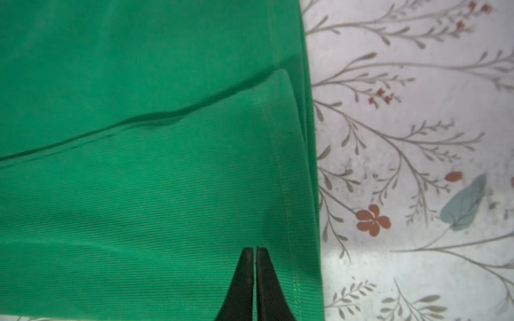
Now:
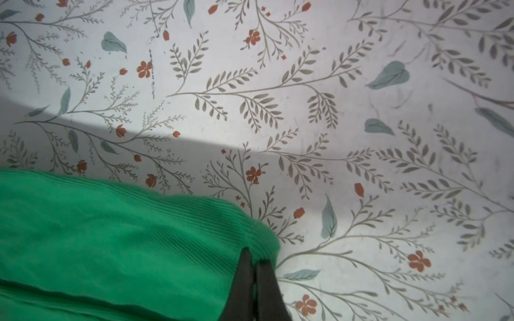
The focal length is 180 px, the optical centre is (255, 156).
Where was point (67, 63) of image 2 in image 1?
out of view
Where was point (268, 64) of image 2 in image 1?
out of view
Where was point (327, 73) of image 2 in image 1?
out of view
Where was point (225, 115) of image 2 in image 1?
out of view
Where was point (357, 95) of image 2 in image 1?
out of view
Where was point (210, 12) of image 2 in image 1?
out of view
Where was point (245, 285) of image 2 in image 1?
on the gripper
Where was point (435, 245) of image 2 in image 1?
out of view
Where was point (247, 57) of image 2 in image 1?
out of view
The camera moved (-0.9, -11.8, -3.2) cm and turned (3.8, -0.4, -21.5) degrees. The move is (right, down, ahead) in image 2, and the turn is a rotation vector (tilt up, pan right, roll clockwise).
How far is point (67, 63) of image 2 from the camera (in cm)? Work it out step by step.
Same point in image 1: out of view, so can't triangulate
Estimated depth ≈ 18.6 cm
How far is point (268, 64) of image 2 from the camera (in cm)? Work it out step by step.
Same point in image 1: out of view, so can't triangulate
Estimated depth ≈ 15.7 cm
